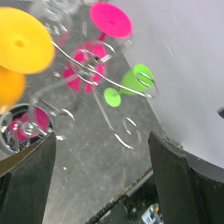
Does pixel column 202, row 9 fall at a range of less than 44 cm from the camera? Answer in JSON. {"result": false}
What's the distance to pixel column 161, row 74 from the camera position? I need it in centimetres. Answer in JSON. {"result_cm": 84.6}
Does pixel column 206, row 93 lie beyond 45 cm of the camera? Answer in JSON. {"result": true}
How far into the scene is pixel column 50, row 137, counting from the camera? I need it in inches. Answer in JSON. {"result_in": 5.2}
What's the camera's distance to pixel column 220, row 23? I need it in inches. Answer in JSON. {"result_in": 25.7}
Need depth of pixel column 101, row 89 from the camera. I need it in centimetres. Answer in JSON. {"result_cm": 73.1}
